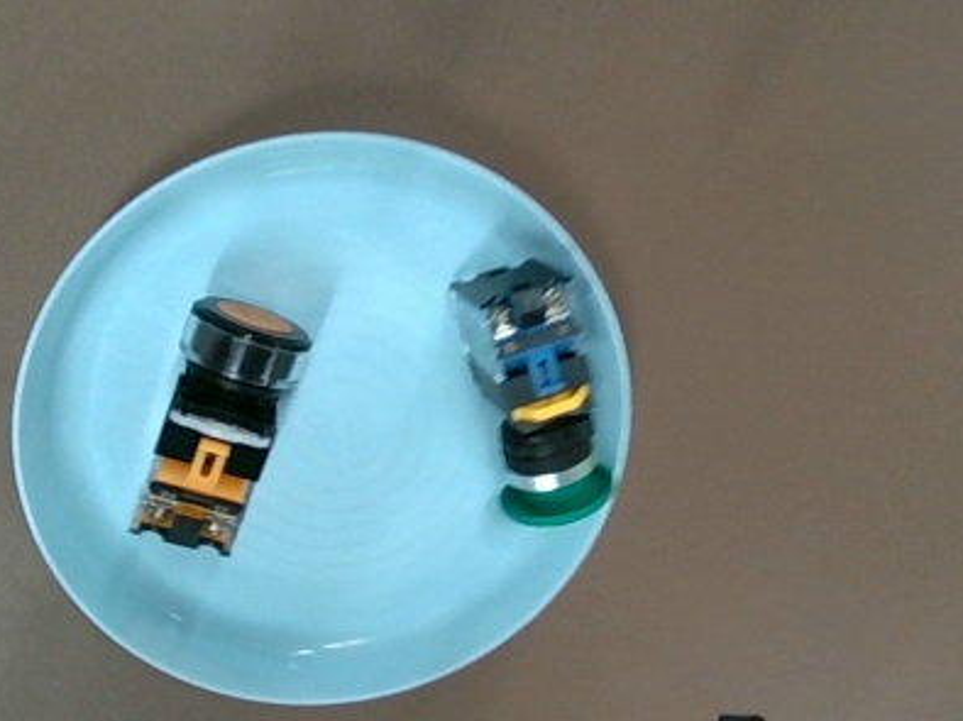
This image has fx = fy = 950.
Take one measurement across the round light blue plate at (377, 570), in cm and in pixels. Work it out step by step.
Real size ≈ 18.4 cm
Opposite edges: (13, 417), (629, 417)
Apparent size = 629 - 13 = 616 px
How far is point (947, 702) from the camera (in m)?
0.412
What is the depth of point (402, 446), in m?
0.312
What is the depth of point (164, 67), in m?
0.261
